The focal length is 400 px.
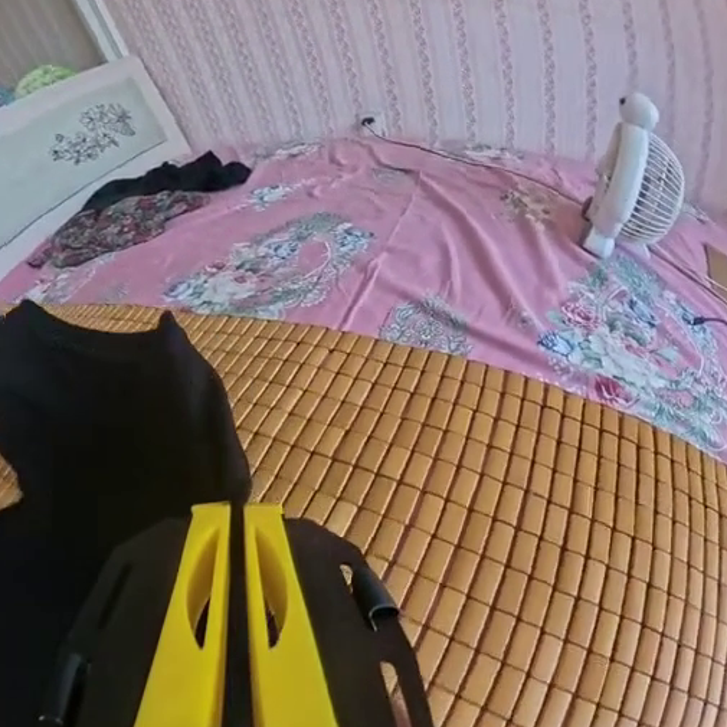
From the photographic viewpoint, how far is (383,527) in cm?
34.0

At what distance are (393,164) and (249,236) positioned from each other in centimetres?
51.1

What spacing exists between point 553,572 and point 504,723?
0.132 m

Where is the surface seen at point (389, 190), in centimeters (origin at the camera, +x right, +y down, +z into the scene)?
(7.7, -40.5, 95.8)

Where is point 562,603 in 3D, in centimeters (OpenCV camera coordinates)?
(18.0, 17.7, 28.7)

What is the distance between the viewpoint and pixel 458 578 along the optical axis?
306mm

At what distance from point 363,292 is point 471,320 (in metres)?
0.161

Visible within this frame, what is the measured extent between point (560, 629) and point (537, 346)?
1.120ft

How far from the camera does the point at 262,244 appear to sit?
0.808 m

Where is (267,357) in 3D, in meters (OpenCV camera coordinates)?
(-0.123, -0.010, 0.523)

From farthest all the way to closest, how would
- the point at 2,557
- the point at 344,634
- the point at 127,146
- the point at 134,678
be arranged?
1. the point at 127,146
2. the point at 2,557
3. the point at 344,634
4. the point at 134,678

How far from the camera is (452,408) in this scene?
447 mm

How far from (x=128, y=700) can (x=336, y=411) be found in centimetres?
40.7

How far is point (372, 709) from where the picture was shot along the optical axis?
51mm

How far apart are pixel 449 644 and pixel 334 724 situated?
27.5 cm

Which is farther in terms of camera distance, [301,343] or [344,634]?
[301,343]

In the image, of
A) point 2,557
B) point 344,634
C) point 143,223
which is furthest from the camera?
point 143,223

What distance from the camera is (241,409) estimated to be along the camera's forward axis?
17.81 inches

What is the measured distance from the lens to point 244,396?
1.539 feet

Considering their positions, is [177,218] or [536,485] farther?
[177,218]

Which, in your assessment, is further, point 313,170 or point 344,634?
point 313,170

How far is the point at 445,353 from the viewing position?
0.513 meters

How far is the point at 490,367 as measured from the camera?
49.3 centimetres
